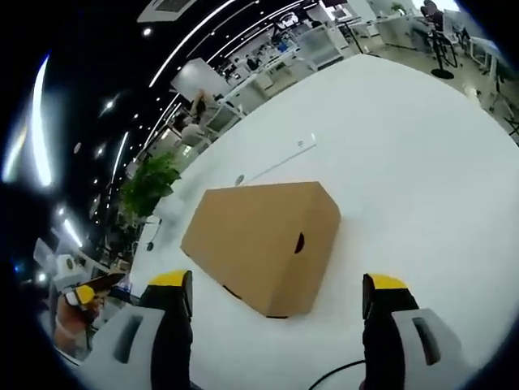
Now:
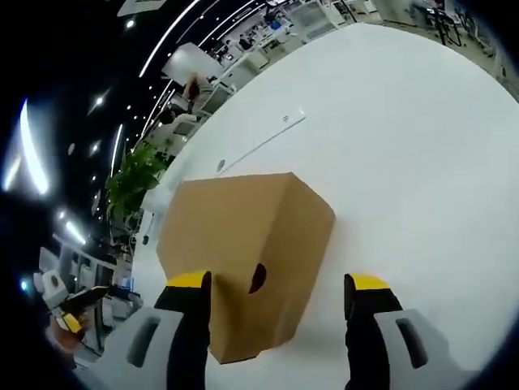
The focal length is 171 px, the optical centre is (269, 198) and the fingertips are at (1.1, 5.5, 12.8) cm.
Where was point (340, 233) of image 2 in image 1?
[346, 232]
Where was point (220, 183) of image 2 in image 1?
[248, 190]
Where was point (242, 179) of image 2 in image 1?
[271, 186]
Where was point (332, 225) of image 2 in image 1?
[340, 225]
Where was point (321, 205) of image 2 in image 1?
[336, 210]
